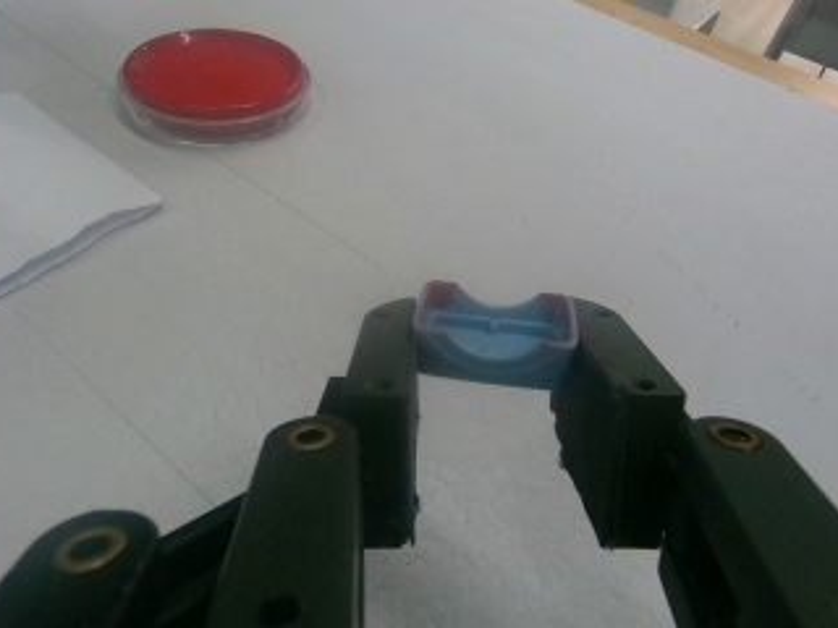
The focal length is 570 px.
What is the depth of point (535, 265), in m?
0.212
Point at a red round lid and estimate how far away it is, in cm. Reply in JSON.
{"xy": [208, 71], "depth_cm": 24.7}
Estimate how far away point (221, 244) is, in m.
0.198
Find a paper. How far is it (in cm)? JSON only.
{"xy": [3, 194], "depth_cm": 19.2}
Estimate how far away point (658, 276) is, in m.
0.218
